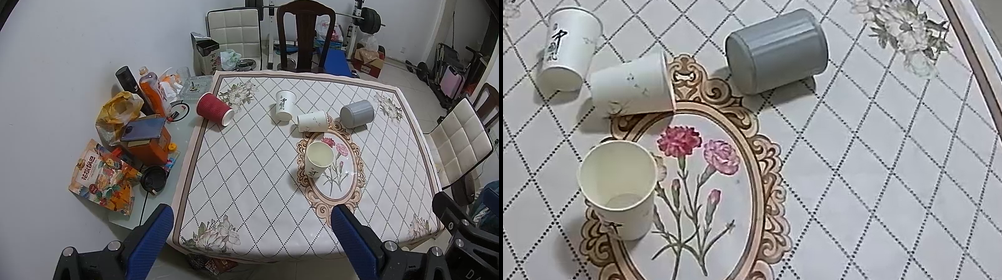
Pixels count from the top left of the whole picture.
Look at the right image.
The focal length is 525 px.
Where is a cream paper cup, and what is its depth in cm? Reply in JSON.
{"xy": [618, 186], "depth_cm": 48.9}
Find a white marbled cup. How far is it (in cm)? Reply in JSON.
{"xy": [631, 82], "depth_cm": 57.4}
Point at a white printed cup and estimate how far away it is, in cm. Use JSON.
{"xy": [567, 50], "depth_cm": 60.4}
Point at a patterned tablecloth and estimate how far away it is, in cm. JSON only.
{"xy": [903, 216], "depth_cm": 55.6}
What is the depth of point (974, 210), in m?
0.56
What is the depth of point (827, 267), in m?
0.52
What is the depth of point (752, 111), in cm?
63.3
